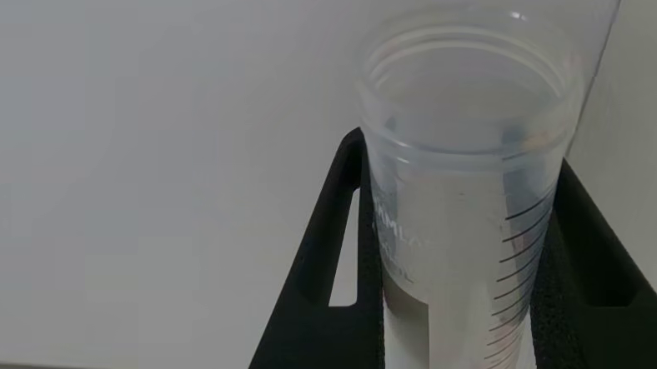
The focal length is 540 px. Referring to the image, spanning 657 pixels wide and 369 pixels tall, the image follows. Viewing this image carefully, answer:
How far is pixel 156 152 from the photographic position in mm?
301

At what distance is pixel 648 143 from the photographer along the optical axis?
15.06 inches

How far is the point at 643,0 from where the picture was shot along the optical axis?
41.2 cm

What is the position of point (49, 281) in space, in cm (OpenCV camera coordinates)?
(-13.9, 4.8, 29.4)

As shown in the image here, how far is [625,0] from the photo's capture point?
0.427 m

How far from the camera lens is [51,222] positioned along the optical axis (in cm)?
29.1

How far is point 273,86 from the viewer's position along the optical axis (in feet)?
1.045

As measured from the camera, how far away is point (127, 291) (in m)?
0.310

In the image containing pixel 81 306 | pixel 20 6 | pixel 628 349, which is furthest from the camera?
pixel 81 306

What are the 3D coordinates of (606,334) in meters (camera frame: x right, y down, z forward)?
(0.037, 0.020, 0.069)

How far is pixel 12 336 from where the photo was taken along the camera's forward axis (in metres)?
0.294

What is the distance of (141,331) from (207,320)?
35mm

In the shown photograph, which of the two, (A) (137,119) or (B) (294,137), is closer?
(A) (137,119)

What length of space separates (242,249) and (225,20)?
0.132 meters

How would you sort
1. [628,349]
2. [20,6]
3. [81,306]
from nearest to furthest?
[628,349] → [20,6] → [81,306]

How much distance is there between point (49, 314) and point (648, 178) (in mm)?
394

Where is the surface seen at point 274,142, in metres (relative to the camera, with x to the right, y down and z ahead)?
(-0.030, -0.025, 0.325)

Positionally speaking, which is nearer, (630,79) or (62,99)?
(62,99)

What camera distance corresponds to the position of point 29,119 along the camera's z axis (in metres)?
0.278

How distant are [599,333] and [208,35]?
0.270 metres

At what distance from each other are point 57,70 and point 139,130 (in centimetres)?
4.7

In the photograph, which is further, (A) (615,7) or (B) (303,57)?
(A) (615,7)

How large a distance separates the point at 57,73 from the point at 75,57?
0.011 m
